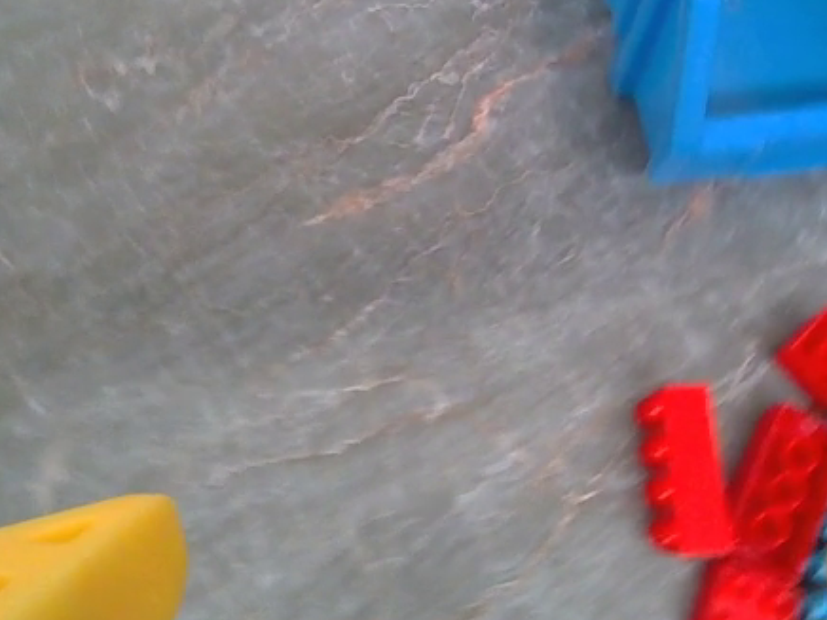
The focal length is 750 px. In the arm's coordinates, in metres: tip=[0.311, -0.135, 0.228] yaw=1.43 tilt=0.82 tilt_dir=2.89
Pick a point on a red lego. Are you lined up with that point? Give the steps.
Red lego: pixel (679, 452)
Going straight down, the gripper lands at: (448, 537)
Error right in the picture ≈ 0.088 m
Error up in the picture ≈ 0.031 m
Picture right, in the arm's axes = (cos(yaw), sin(yaw)) = (cos(1.43), sin(1.43)) = (0.140, 0.990)
Picture up, in the arm's axes = (-sin(yaw), cos(yaw)) = (-0.990, 0.140)
Move = error right × picture right + error up × picture up = 0.088 × (0.140, 0.990) + 0.031 × (-0.990, 0.140) = (-0.018, 0.091) m
New position = tip + move = (0.311, -0.135) + (-0.018, 0.091) = (0.293, -0.044) m
Distance to move = √((-0.018)² + 0.091²) = 0.093 m
Lined up (within 0.02 m)? 0.093 ≥ 0.02, so no
